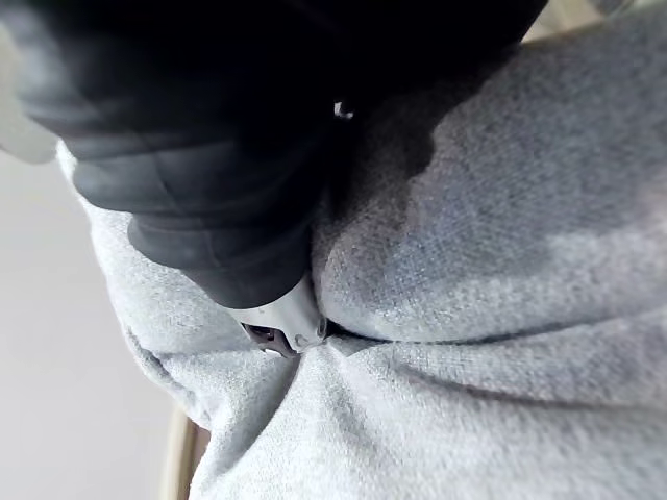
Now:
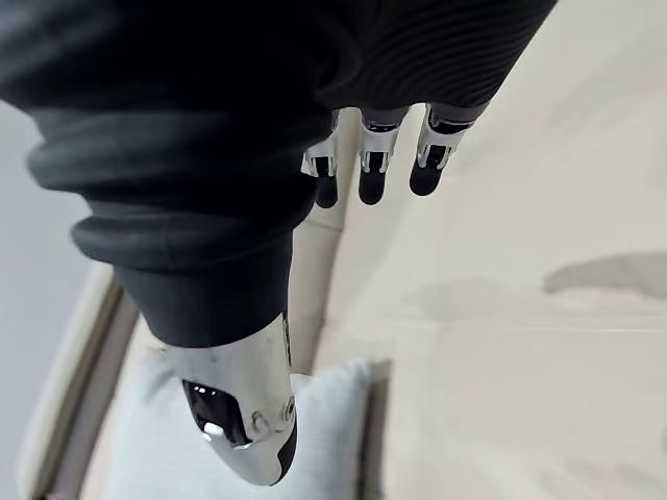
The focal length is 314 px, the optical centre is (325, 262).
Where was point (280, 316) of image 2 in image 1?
on the gripper
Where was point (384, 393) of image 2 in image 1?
hidden
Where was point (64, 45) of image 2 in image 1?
on the gripper
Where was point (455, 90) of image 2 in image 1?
on the gripper
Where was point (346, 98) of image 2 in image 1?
on the gripper
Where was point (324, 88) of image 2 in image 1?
on the gripper
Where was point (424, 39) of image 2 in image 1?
on the gripper
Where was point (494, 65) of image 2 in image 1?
on the gripper
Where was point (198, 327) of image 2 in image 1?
on the gripper
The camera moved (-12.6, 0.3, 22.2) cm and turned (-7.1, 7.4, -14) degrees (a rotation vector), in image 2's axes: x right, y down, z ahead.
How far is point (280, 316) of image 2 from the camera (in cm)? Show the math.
Same point in image 1: it moves with the camera, so can't triangulate
Depth by eye ≈ 7.3 cm
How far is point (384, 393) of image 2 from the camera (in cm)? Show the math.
Same point in image 1: hidden, so can't triangulate
Depth by eye ≈ 36.3 cm
